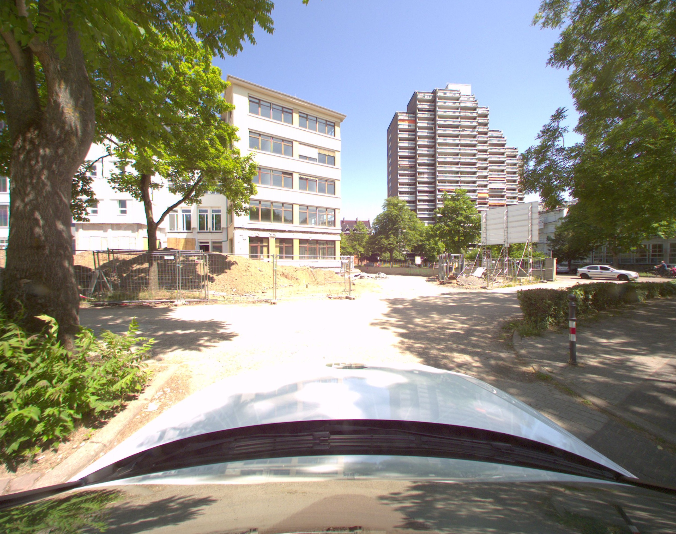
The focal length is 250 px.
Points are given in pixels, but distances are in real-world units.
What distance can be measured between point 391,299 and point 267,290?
7.44 metres

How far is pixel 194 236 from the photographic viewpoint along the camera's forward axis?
32.4 meters

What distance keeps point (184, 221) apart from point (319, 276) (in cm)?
2260

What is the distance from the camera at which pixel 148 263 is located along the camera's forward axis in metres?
10.4

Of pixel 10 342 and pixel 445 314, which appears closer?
pixel 10 342

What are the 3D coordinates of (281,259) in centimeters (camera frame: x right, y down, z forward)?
(-734, -70, 3014)

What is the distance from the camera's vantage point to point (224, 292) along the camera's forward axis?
12.3 meters

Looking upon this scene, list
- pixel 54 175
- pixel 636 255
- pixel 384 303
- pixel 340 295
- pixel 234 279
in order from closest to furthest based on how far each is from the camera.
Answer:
1. pixel 54 175
2. pixel 384 303
3. pixel 340 295
4. pixel 234 279
5. pixel 636 255

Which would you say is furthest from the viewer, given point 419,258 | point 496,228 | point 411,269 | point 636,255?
point 419,258

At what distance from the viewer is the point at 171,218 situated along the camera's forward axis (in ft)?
114

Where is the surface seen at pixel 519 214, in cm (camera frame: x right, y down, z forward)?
(1607, -461, 2304)

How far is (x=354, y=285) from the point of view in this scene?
62.8ft

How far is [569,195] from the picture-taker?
7.42 meters

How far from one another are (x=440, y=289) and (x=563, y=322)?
1054 centimetres

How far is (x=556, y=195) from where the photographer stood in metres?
7.92

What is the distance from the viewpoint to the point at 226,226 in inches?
1266

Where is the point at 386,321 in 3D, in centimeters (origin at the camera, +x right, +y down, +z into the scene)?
(122, 154, 711)

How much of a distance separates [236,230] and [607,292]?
92.4ft

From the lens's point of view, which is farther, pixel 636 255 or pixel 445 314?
pixel 636 255

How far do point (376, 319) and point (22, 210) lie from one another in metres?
6.70

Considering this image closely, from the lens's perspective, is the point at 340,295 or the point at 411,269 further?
the point at 411,269

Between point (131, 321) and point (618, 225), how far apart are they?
1696cm

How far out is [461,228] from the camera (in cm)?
3072
